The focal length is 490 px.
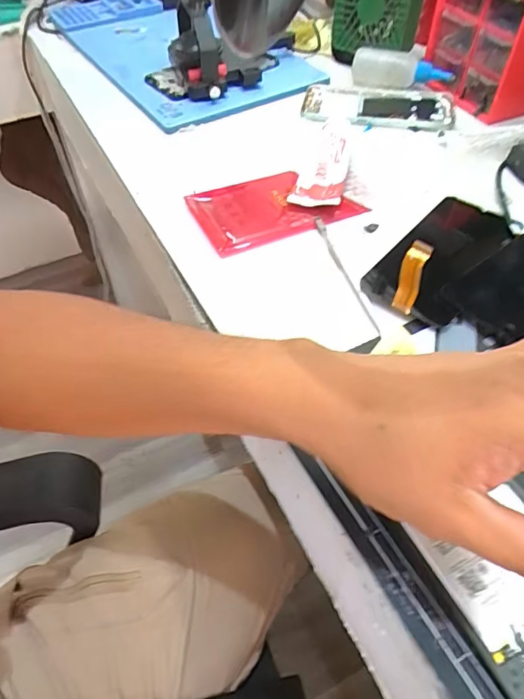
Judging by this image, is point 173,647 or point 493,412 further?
point 173,647

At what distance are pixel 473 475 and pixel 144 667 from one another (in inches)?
13.77

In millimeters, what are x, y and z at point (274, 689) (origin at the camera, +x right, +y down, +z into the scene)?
(13, 341, 490)

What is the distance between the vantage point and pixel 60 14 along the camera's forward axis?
63.9 cm

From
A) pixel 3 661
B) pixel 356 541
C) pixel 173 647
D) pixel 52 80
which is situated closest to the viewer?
pixel 356 541

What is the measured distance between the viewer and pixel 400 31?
1.863 feet

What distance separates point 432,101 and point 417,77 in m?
0.034

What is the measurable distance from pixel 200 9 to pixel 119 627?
60.7 centimetres

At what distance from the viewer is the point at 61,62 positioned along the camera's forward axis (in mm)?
599

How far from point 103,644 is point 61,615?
0.134 feet

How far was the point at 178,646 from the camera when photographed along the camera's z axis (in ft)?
1.345

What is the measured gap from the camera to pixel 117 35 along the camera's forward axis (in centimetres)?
64.3

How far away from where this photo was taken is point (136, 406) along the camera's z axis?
10.23 inches

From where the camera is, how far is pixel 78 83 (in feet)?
1.873

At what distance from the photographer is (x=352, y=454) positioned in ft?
0.632

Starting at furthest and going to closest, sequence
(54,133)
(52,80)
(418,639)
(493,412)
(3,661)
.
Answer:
(54,133)
(52,80)
(3,661)
(418,639)
(493,412)

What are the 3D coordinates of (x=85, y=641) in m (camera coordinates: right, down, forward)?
(-0.139, 0.231, 0.387)

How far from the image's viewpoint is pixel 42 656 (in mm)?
373

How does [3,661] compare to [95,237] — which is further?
[95,237]

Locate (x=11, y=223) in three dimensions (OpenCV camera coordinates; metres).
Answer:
(-0.654, -0.330, 1.276)

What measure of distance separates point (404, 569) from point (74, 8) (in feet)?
2.622

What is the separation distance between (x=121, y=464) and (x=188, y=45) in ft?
2.895

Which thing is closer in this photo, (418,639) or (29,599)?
(418,639)
